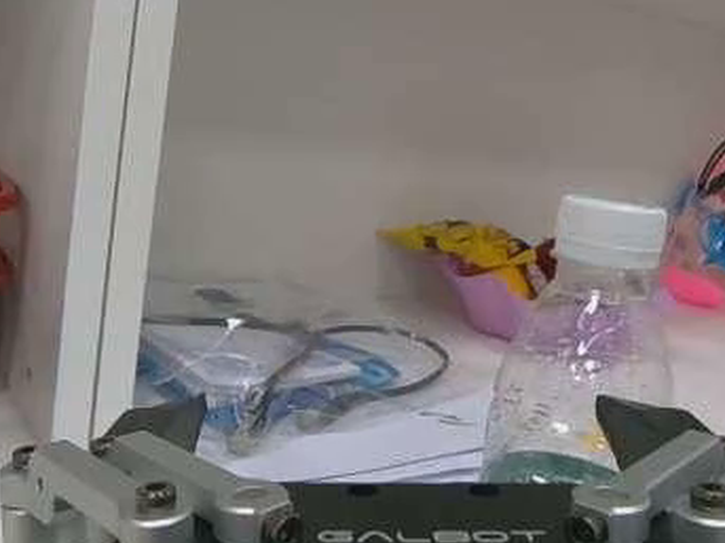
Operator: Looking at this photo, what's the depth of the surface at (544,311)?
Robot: I'd estimate 262 millimeters.
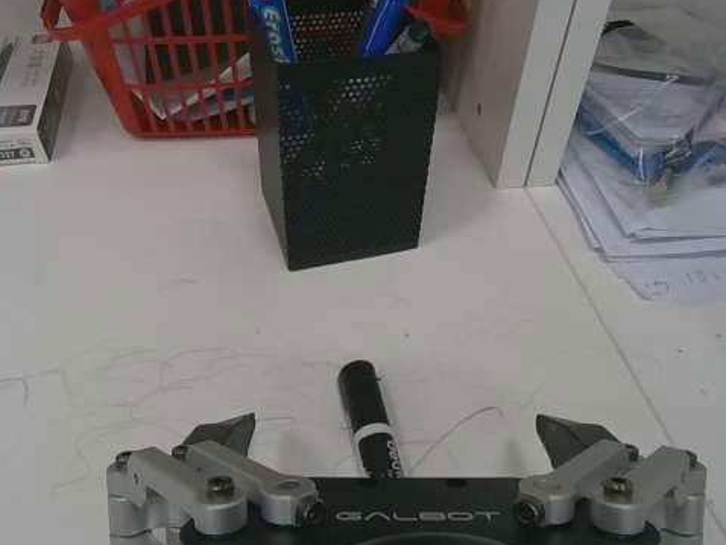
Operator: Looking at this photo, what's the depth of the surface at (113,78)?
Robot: I'd estimate 354 millimeters.
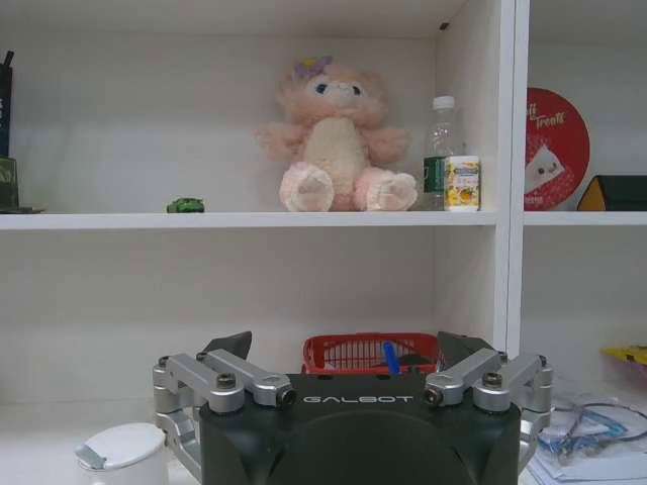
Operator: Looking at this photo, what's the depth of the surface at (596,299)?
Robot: I'd estimate 812 millimeters.
